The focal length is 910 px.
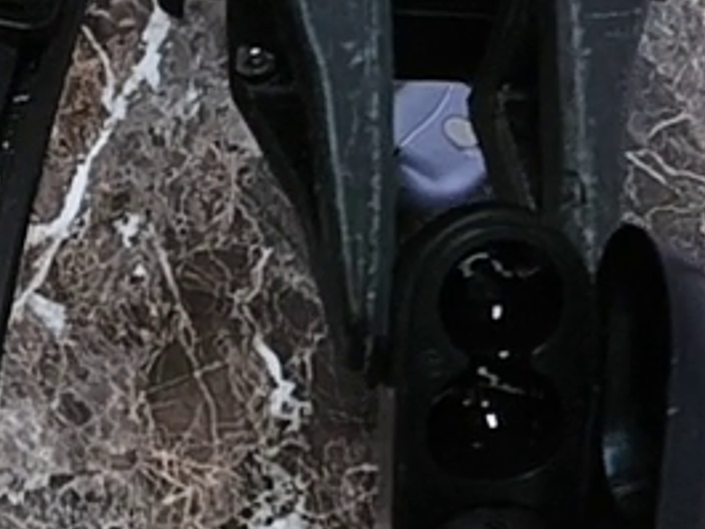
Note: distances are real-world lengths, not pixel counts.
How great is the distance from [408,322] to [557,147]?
3.2 centimetres

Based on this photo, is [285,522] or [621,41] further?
[285,522]

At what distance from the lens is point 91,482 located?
0.239 metres

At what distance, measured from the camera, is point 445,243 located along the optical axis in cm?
10.2

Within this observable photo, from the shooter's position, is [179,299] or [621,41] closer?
[621,41]

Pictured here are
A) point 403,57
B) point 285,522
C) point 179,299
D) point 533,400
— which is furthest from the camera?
point 179,299

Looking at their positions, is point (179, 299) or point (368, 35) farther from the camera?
point (179, 299)

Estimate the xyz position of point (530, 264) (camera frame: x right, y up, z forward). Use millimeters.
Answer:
(20, 0, 102)

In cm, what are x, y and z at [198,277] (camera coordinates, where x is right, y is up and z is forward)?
(-4.9, -0.4, 28.7)

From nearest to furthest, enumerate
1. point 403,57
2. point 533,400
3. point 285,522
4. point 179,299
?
point 533,400 < point 403,57 < point 285,522 < point 179,299

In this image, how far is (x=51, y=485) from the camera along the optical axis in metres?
0.235

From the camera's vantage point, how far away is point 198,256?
11.48 inches

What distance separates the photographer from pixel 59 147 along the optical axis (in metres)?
0.299

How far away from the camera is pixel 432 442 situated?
4.15 inches

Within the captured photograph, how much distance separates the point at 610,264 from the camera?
104 millimetres

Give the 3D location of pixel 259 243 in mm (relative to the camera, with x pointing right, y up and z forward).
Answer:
(-31, 7, 302)

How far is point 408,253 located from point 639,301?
2.7 centimetres

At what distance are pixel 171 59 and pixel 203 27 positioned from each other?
24 mm

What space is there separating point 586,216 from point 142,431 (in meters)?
0.176

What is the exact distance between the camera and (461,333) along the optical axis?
0.103 meters

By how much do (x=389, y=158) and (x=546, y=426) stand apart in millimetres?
37

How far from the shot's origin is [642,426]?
9.5 centimetres
